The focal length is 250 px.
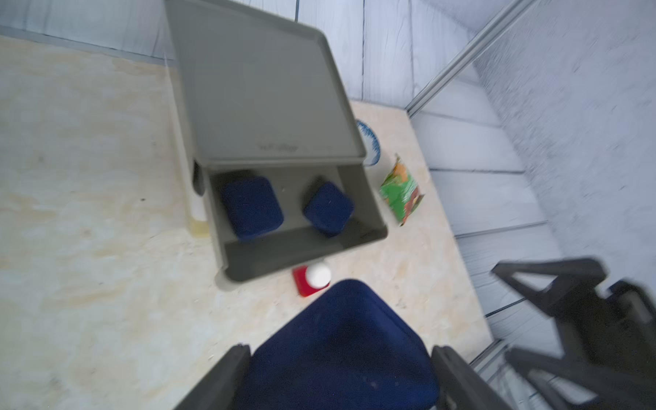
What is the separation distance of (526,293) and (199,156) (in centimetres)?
31.4

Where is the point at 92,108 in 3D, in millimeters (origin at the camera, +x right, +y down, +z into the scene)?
(-350, -134, 378)

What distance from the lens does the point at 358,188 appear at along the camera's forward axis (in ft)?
1.07

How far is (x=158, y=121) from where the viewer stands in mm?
418

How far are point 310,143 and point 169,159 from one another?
26.6cm

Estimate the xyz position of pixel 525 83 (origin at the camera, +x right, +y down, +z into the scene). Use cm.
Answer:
(49.6, -28.5, 61.5)

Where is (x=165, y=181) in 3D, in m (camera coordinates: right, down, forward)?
(-0.253, -0.034, 0.390)

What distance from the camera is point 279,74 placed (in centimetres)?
30.1

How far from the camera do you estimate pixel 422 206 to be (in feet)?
2.28

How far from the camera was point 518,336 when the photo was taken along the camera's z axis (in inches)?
25.67

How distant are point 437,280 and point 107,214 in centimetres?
66.8

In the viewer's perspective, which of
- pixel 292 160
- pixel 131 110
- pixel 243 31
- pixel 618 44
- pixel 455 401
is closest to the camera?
pixel 455 401

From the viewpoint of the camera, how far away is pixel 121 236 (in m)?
0.34

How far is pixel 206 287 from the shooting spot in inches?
14.39

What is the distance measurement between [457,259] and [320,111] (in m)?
0.60

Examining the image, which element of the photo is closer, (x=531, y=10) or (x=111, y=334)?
(x=111, y=334)

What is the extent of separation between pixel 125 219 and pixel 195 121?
8.76 inches

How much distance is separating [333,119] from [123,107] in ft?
1.12

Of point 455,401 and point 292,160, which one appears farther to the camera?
point 292,160

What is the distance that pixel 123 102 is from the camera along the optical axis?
15.83 inches

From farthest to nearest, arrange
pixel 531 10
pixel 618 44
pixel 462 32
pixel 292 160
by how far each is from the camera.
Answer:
1. pixel 462 32
2. pixel 531 10
3. pixel 618 44
4. pixel 292 160

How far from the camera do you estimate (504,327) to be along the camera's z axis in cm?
66.9

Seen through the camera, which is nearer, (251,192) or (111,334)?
(251,192)
